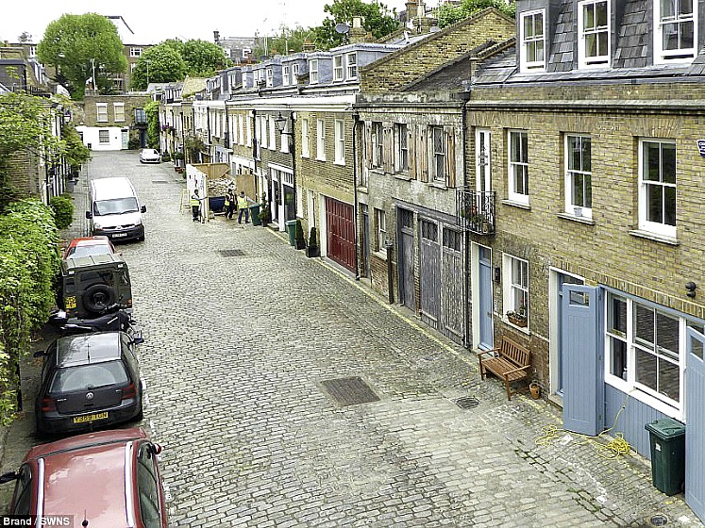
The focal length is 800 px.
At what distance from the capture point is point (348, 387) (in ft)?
52.9

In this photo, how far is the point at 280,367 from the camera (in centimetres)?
1755

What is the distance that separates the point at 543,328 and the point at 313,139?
55.9 ft

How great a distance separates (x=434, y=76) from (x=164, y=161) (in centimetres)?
5734

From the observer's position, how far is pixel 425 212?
20.1 meters

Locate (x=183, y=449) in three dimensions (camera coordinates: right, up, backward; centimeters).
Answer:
(-283, -310, -1343)

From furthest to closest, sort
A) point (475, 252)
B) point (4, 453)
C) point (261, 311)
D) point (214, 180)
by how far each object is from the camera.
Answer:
point (214, 180) → point (261, 311) → point (475, 252) → point (4, 453)

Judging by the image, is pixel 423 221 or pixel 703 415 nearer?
pixel 703 415

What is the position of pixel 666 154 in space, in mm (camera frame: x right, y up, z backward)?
(4527, 1584, -11526)

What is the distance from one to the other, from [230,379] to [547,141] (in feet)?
26.2

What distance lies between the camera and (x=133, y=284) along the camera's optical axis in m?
26.4

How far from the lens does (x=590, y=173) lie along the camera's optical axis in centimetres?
1321

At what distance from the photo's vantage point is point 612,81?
40.4ft

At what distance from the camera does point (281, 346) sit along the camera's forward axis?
19.1 m

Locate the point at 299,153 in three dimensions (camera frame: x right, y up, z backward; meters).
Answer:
(-2.13, 4.47, -32.35)

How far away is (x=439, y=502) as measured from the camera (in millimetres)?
11276

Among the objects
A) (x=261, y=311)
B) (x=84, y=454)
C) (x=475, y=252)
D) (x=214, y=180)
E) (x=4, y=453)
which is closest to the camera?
(x=84, y=454)

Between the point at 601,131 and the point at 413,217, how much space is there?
8843 mm

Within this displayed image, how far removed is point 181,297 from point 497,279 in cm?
1135

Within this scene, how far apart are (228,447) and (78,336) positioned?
4.09m

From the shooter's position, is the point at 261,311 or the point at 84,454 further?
the point at 261,311

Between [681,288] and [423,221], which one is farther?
[423,221]

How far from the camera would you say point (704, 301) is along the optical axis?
35.0 ft
